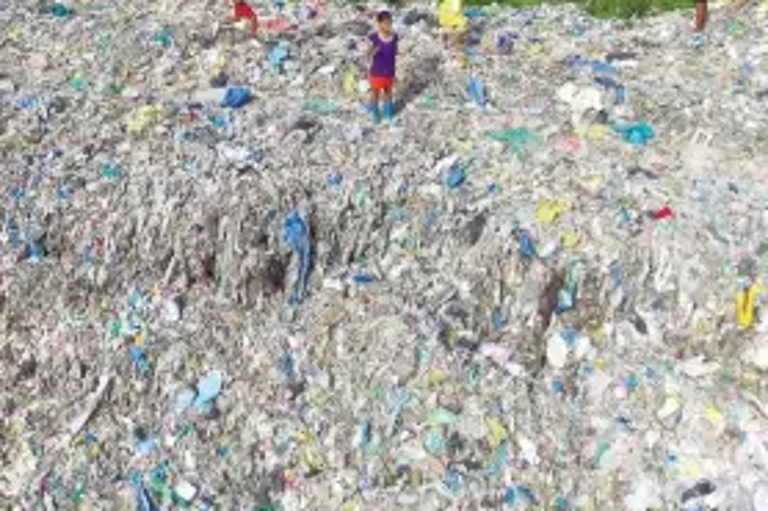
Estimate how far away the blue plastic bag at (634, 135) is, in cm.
792.2
